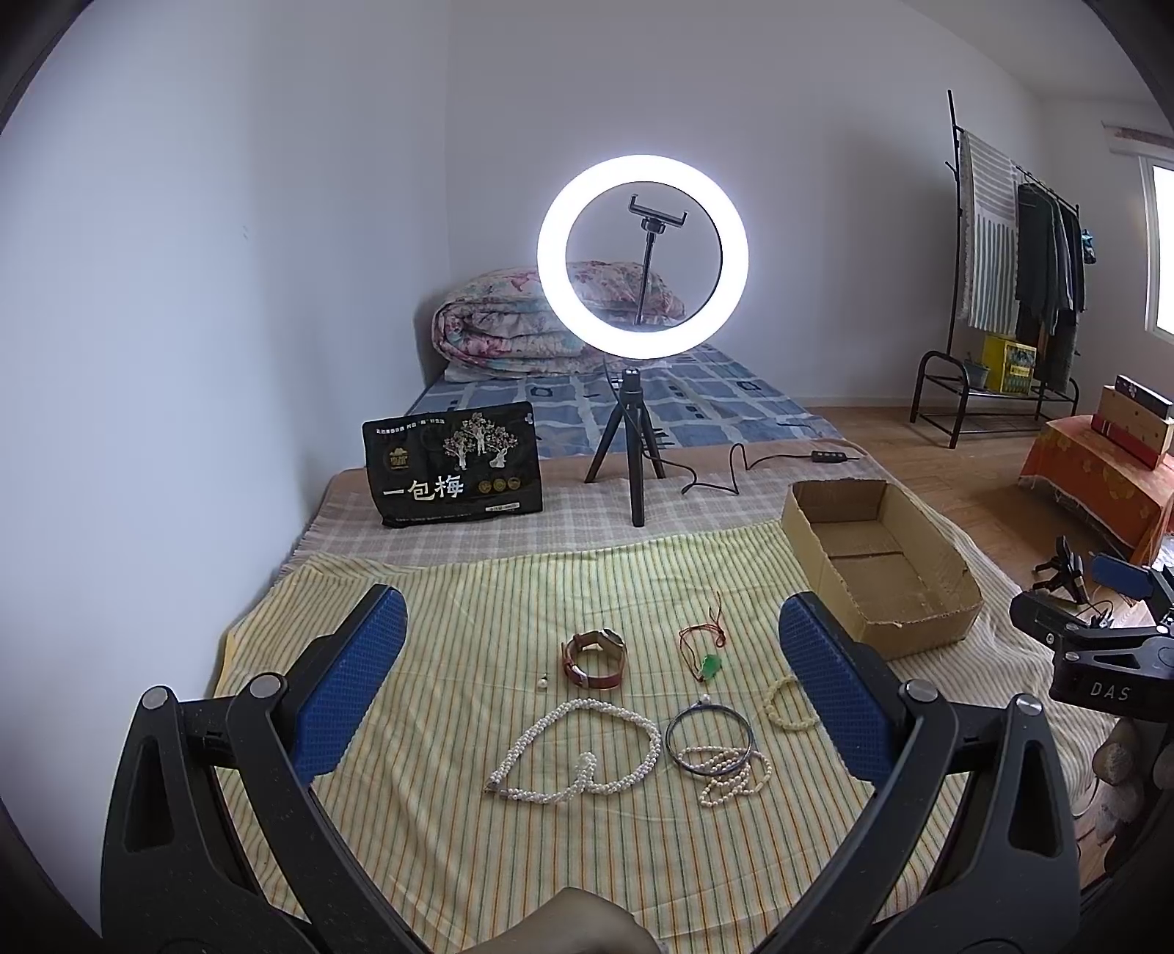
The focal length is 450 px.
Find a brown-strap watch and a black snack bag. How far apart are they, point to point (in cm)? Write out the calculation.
Brown-strap watch: pixel (609, 641), depth: about 38.2 cm
Black snack bag: pixel (446, 465), depth: about 57.6 cm
Offset in the image plane: about 25.8 cm
Depth offset = 57.6 - 38.2 = 19.4 cm
Distance = sqrt(offset in the image plane^2 + depth offset^2) = sqrt(25.8^2 + 19.4^2) = 32.3 cm
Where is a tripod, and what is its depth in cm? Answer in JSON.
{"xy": [637, 428], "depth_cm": 59.3}
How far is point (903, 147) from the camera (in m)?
1.374
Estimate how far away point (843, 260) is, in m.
1.654
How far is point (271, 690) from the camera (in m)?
0.061
